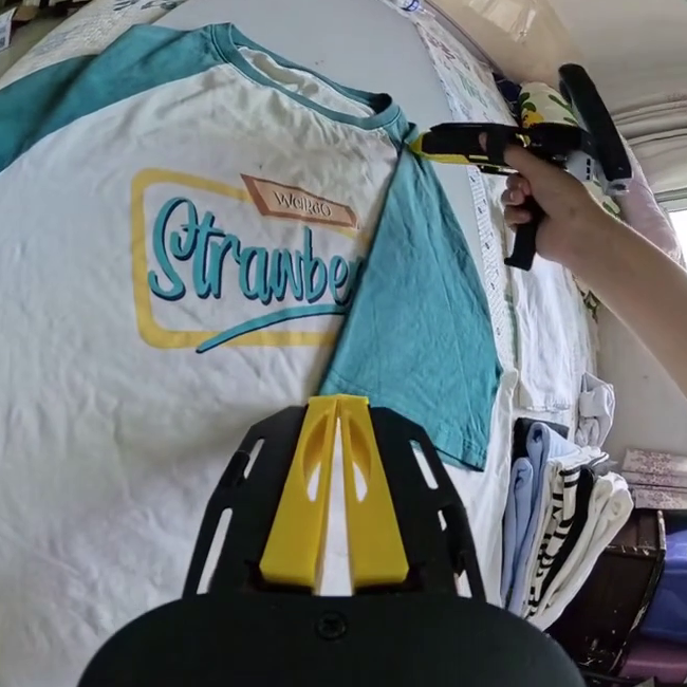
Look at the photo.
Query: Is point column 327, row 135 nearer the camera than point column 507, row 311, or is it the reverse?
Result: I'd say point column 327, row 135.
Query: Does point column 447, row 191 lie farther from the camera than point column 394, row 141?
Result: Yes
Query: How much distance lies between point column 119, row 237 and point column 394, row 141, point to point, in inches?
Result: Around 13 in.
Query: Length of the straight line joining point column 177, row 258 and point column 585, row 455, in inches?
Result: 29 in
